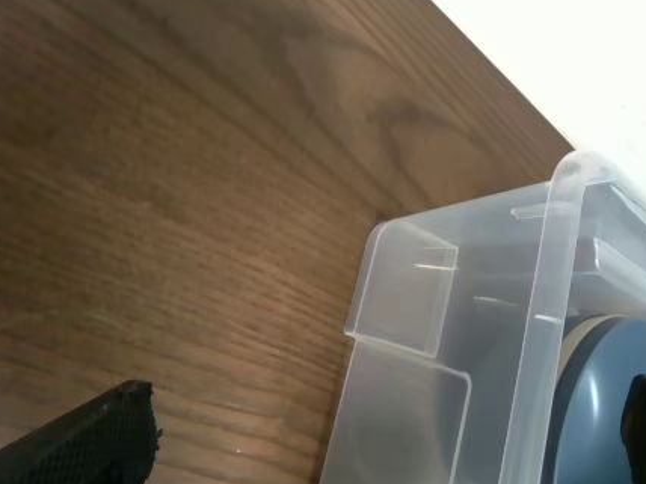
What is the remaining forward travel for the fingers to reach the container at <565, 222>? A rough figure will do. 98 millimeters
For the container at <565, 222>, what's the left/right correction for the gripper? A rough figure will do. 71 millimeters right
